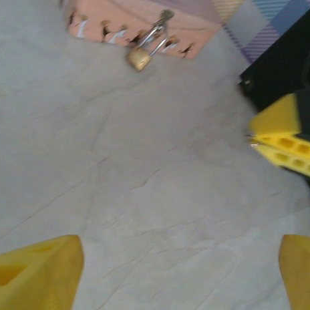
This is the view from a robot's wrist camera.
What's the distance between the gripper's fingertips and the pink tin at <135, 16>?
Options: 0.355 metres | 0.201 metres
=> 0.355 metres
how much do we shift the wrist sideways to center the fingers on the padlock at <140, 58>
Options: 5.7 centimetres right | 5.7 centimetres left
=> 5.7 centimetres left
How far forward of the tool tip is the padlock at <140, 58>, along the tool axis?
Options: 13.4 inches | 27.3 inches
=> 13.4 inches
